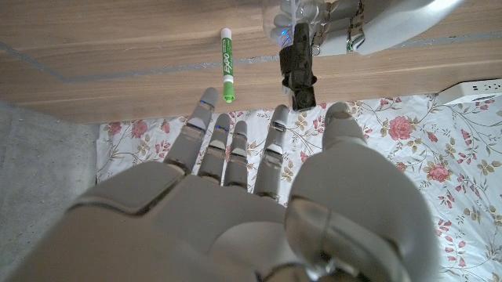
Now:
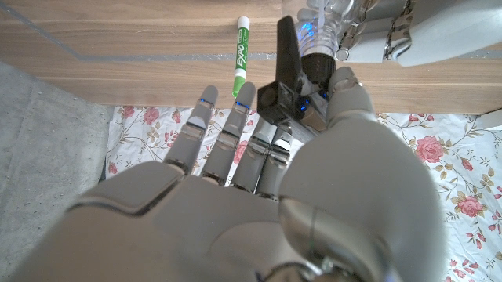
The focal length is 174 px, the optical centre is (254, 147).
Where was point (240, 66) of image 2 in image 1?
[227, 72]
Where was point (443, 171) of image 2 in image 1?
[414, 145]
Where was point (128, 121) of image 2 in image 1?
[116, 137]
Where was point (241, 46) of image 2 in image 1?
[226, 55]
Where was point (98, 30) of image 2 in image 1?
[85, 51]
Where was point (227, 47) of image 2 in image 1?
[211, 56]
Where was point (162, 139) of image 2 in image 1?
[153, 150]
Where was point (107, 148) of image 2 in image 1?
[97, 167]
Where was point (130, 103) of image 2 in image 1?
[116, 119]
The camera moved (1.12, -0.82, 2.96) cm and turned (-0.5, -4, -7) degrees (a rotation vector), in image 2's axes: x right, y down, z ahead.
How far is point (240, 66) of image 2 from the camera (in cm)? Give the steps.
Match in image 1: (227, 72)
Lens distortion: small, but non-square pixels can throw off triangulation
Depth by eye: about 25.2 cm
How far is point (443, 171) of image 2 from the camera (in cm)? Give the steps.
Match in image 1: (414, 145)
Lens distortion: small
With the camera's turn undone = (414, 145) rotated by (0.5, 4, 7) degrees = (437, 165)
Shift in x = 437 - 443 = -6 px, too small to triangulate
Depth by eye: about 53.9 cm
